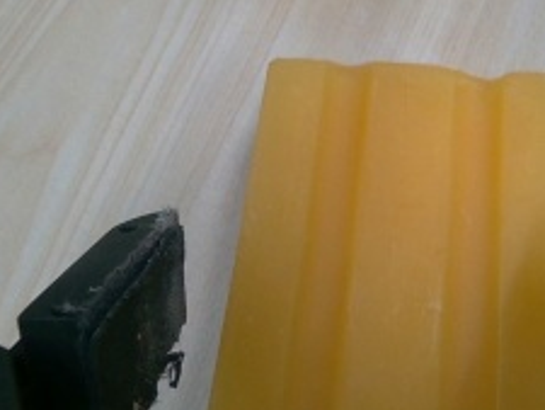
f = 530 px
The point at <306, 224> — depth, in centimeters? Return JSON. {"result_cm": 11.9}
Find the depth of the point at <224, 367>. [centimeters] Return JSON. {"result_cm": 11.2}
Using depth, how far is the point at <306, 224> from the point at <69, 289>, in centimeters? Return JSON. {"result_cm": 5.9}
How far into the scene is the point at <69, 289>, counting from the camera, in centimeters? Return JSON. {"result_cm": 7.1}
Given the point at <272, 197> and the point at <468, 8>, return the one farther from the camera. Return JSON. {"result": "point at <468, 8>"}
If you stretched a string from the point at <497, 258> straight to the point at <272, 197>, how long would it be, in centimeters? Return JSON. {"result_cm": 5.2}
